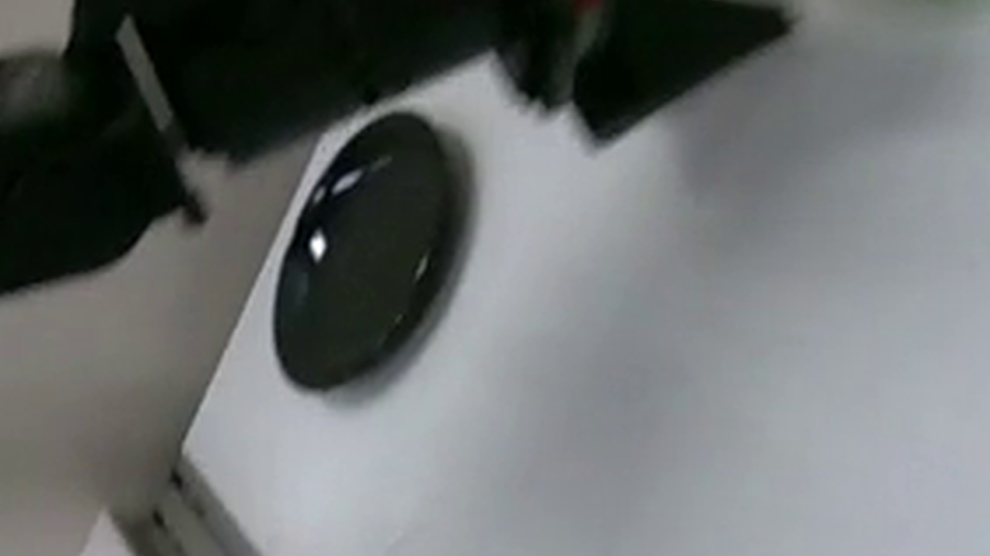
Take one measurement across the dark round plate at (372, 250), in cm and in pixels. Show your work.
Physical span ≈ 14.4 cm
Opposite edges: (304, 389), (436, 126)
Apparent span = √((436 − 304)² + (389 − 126)²) = 294 px
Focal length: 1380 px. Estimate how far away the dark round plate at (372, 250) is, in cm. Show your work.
Distance = focal length × physical span / apparent span = 1380 × 14.4 / 294 = 67.6 cm
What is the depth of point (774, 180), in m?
0.47
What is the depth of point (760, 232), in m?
0.47
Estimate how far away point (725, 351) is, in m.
0.47
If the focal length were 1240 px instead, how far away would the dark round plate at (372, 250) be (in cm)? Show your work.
Distance = focal length × physical span / apparent span = 1240 × 14.4 / 294 = 60.7 cm
